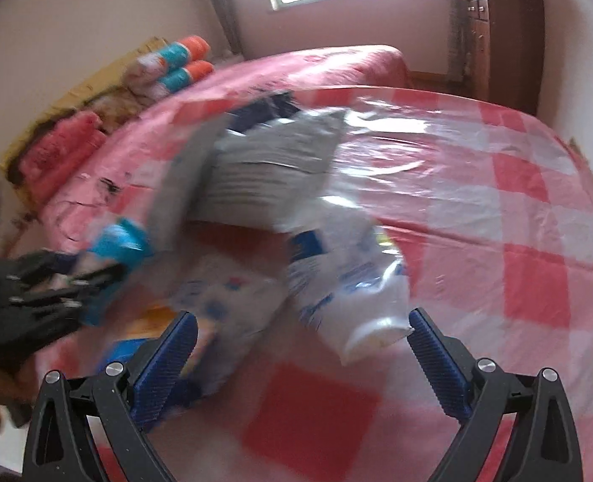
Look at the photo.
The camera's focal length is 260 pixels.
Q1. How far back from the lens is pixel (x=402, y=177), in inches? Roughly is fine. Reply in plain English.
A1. From where the picture was taken, pixel (x=402, y=177) is about 8 inches away.

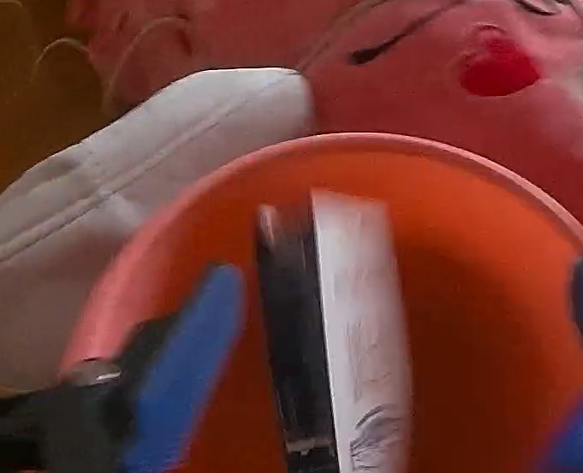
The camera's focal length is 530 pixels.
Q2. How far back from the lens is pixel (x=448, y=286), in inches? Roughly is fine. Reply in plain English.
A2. From where the picture was taken, pixel (x=448, y=286) is about 10 inches away.

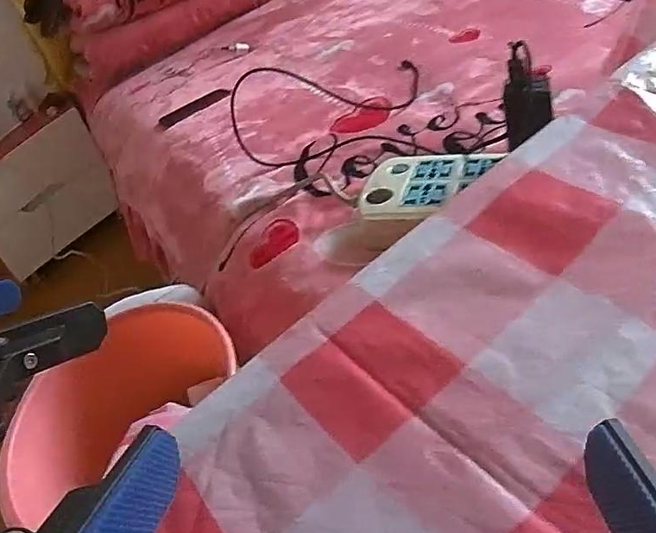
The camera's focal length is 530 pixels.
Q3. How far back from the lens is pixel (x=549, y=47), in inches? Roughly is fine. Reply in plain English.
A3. From where the picture was taken, pixel (x=549, y=47) is about 24 inches away.

